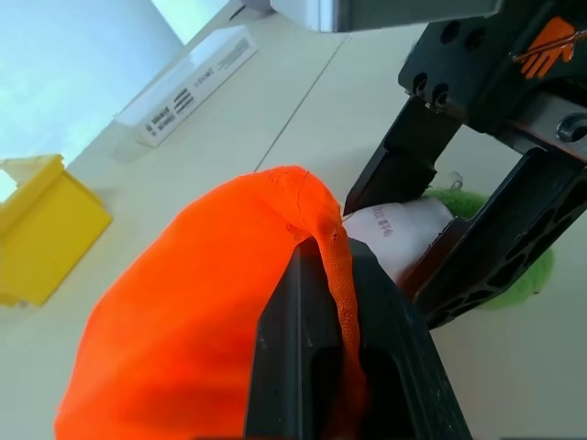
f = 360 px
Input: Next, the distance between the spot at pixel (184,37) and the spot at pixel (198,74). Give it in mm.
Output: 539mm
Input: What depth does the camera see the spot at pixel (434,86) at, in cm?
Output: 10.1cm
